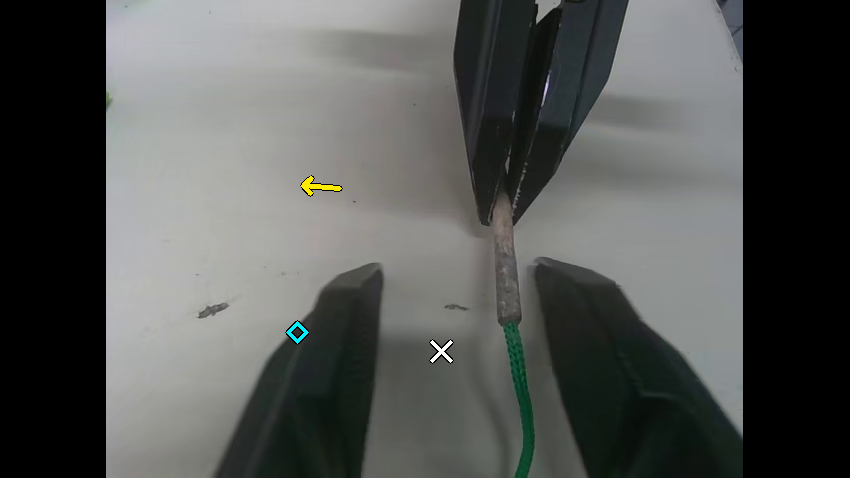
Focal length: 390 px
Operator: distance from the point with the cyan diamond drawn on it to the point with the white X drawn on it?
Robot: 3.3 cm
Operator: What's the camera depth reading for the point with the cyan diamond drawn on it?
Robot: 7.6 cm
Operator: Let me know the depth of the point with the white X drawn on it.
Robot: 9.0 cm
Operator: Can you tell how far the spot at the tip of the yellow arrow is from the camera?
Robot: 11.0 cm
